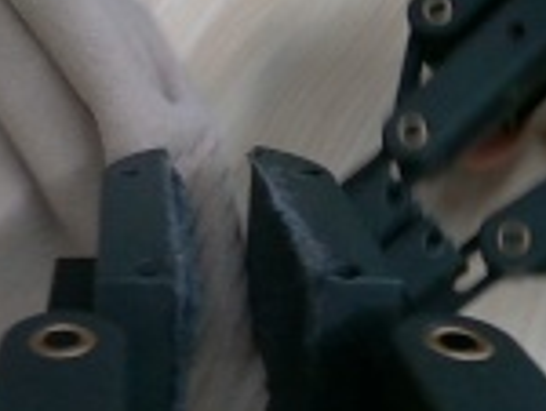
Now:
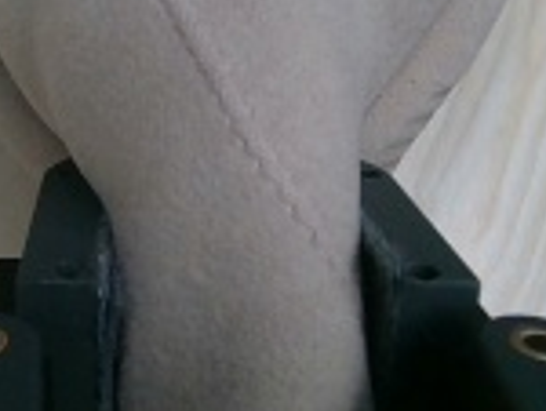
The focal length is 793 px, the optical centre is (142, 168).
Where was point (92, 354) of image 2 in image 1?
on the gripper
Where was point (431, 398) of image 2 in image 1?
on the gripper
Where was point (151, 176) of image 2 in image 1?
out of view
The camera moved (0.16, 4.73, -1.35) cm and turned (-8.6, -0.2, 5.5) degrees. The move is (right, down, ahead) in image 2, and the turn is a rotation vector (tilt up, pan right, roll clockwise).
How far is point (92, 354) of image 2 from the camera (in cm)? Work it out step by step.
Same point in image 1: it moves with the camera, so can't triangulate
Depth ≈ 8.1 cm
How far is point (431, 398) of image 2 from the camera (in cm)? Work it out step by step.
Same point in image 1: it moves with the camera, so can't triangulate
Depth ≈ 8.2 cm
